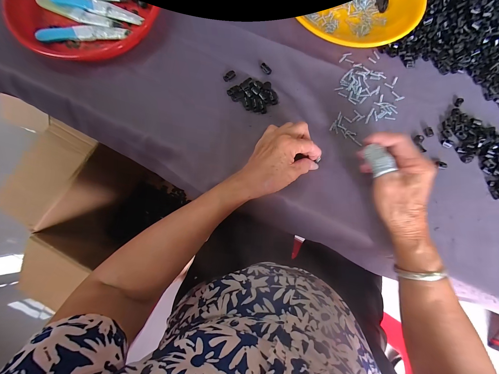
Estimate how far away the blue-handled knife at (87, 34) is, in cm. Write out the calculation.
Edges: (34, 35), (130, 32)
Physical span parallel to the image plane ≈ 16.3 cm
Apparent span = √((130 - 34)² + (35 - 32)²) = 96 px
Focal length ≈ 210 px
Distance from the camera = focal length · physical span / apparent span = 210 · 16.3 / 96 = 35.7 cm
